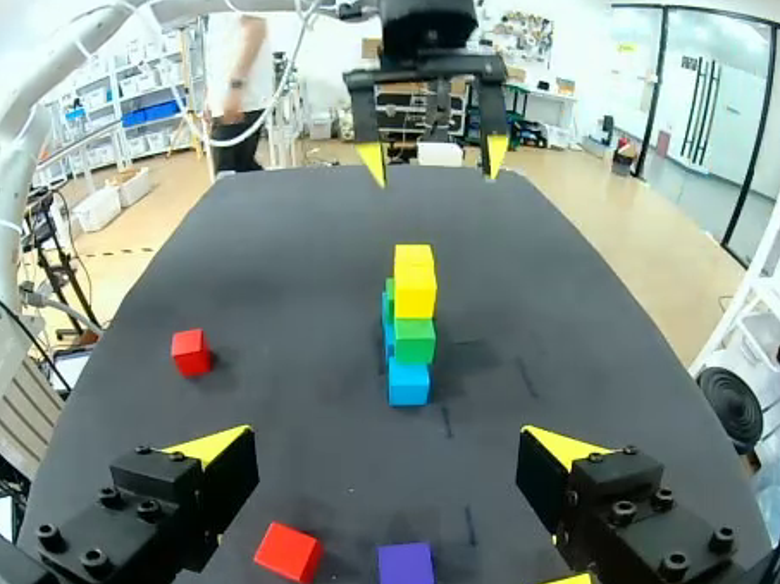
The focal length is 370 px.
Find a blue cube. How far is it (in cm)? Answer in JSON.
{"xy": [410, 378], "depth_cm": 27.8}
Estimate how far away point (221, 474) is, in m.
0.08
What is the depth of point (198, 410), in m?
0.27
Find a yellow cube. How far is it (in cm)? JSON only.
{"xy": [414, 281], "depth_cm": 27.4}
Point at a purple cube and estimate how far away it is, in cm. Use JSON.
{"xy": [407, 571], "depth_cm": 16.5}
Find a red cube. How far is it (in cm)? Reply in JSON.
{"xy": [291, 553], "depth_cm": 16.8}
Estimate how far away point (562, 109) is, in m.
3.82
